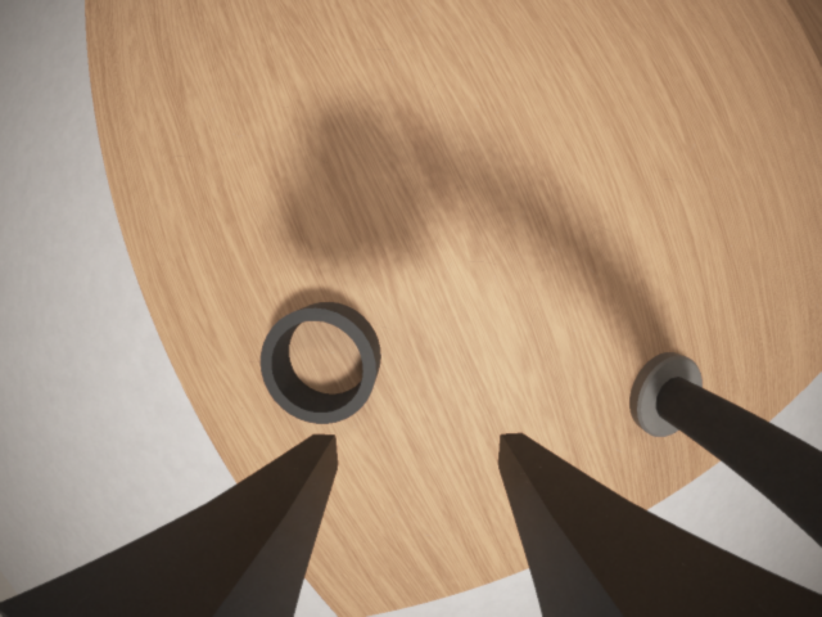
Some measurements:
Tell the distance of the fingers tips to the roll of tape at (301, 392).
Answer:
~22.8 cm
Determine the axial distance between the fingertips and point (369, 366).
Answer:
~17.0 cm
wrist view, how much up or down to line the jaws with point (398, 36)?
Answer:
up: 28.5 cm
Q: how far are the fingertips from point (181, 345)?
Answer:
~32.4 cm
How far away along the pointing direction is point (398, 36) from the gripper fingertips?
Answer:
~21.8 cm
